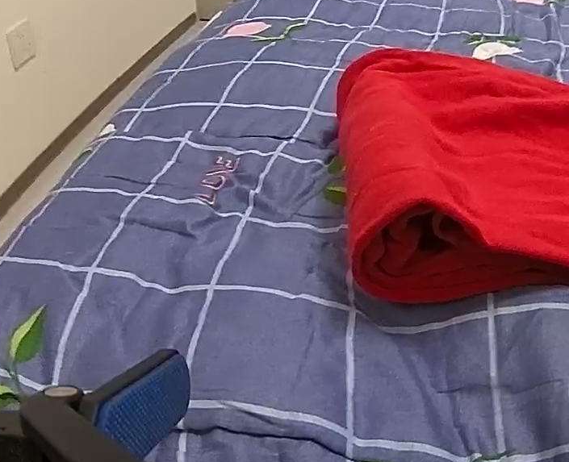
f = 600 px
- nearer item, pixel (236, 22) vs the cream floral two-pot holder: no cream floral two-pot holder visible
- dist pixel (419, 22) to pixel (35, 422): 0.581 m
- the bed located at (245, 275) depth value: 0.296 m
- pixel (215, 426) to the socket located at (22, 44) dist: 1.273 m
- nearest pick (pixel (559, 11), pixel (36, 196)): pixel (559, 11)
